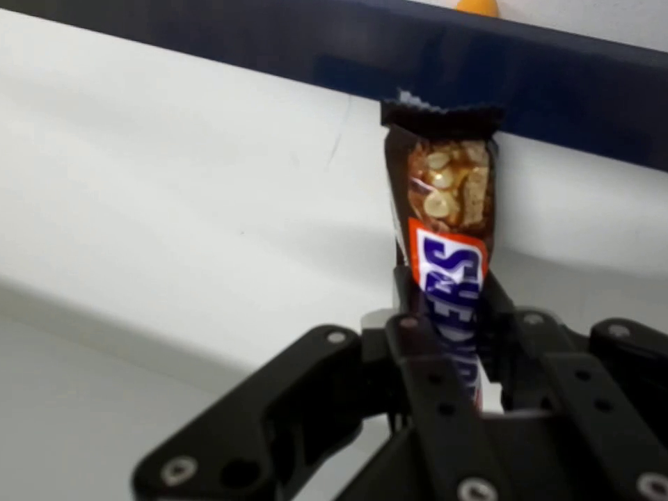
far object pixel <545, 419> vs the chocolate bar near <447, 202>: chocolate bar near <447, 202>
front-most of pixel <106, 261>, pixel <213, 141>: pixel <213, 141>
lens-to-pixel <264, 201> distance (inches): 9
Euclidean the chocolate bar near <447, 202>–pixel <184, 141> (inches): 5
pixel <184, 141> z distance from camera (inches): 9
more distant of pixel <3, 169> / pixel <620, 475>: pixel <3, 169>
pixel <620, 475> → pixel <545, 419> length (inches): 1
